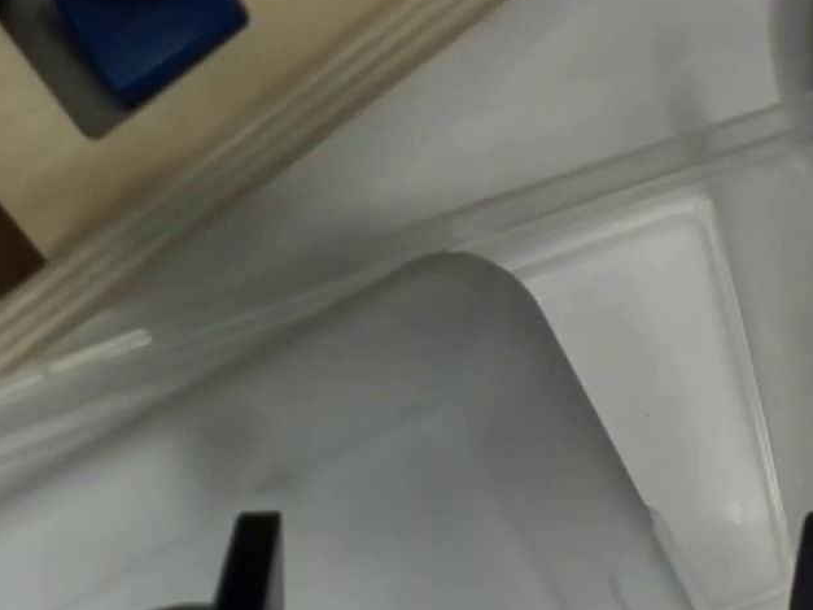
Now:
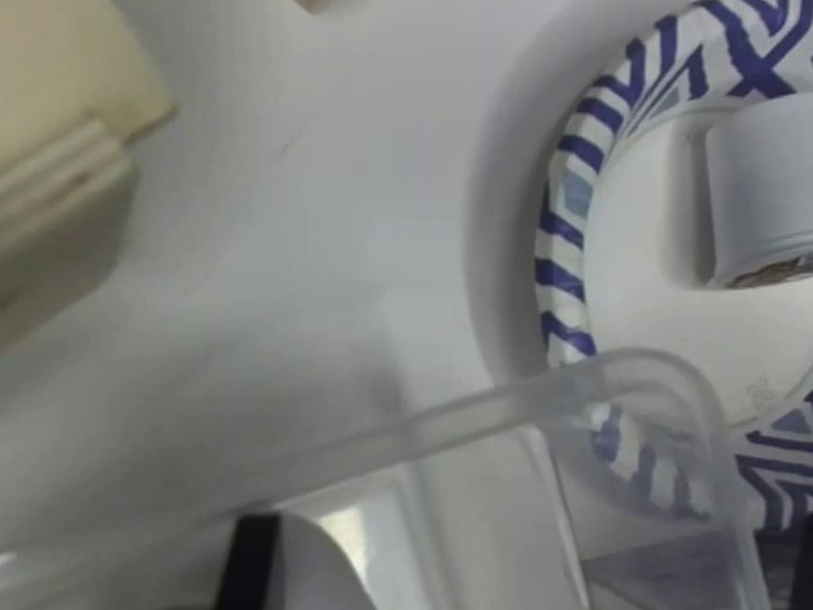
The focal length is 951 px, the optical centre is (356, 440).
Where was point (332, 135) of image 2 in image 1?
out of view
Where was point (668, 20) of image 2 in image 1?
out of view
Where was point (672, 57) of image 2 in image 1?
out of view
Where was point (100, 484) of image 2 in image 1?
[450, 220]
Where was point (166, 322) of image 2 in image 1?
[506, 76]
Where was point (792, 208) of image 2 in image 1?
out of view
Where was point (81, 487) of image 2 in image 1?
[435, 223]
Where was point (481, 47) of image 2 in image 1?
out of view
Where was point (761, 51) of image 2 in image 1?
out of view
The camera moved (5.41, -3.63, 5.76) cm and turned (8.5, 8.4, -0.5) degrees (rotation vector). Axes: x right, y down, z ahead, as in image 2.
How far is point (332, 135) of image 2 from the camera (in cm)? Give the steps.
In image 1: out of view, so can't triangulate
Depth by eye ≈ 26.6 cm
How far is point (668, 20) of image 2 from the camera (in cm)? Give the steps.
In image 1: out of view, so can't triangulate
Depth by eye ≈ 25.8 cm
